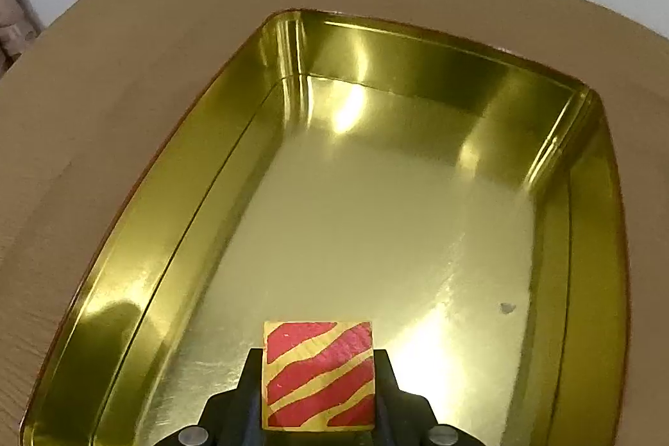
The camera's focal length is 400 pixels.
If you measured from the camera, would the brown tablecloth at x=0, y=221 or the red-and-gold striped cube at x=319, y=374 be closer?
(A) the brown tablecloth
(B) the red-and-gold striped cube
(B)
What gripper opening do I need for the red-and-gold striped cube at x=319, y=374?
(A) 4.7 centimetres
(B) 7.0 centimetres
(C) 3.1 centimetres
(C)
How far would I have to move to get from the red-and-gold striped cube at x=319, y=374 to the brown tablecloth at x=0, y=221 in a straight line?
(A) 17.1 centimetres
(B) 24.2 centimetres
(B)
